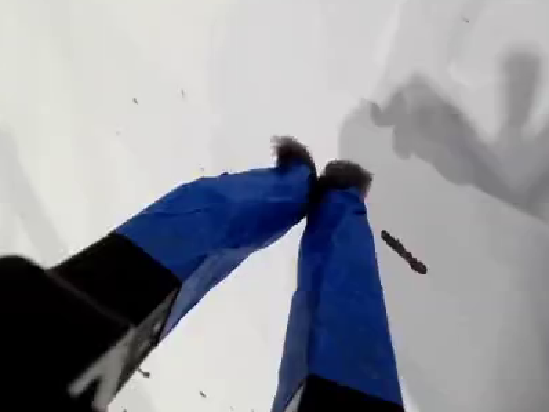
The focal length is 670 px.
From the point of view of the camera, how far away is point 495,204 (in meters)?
0.177

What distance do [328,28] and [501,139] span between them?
0.071 meters

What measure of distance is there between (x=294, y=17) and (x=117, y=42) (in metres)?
0.125

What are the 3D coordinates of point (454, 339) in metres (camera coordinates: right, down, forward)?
(0.053, 0.039, 0.195)

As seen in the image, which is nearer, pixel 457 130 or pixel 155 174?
pixel 457 130

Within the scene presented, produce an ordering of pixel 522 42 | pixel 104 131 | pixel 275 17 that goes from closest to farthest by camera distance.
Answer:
pixel 522 42
pixel 275 17
pixel 104 131

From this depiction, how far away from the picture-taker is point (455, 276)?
19.1 centimetres

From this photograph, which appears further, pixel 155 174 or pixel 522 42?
pixel 155 174

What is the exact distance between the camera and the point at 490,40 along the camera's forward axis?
171 mm

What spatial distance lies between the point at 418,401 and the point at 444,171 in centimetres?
7.5

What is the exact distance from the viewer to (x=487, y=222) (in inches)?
7.06

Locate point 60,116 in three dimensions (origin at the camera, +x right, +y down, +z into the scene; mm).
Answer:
(-121, -50, 396)

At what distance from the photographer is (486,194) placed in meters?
0.178

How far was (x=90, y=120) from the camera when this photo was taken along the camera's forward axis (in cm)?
36.4

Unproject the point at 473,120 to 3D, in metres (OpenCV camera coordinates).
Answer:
(0.053, -0.023, 0.178)

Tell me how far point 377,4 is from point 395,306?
9.1 cm

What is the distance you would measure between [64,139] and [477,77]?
0.920 ft

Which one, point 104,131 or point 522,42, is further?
point 104,131

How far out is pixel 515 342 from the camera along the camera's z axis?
179 millimetres

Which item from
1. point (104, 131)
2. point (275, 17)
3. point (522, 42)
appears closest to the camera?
point (522, 42)

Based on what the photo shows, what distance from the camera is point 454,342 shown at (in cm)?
19.5

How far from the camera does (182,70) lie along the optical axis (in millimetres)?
284
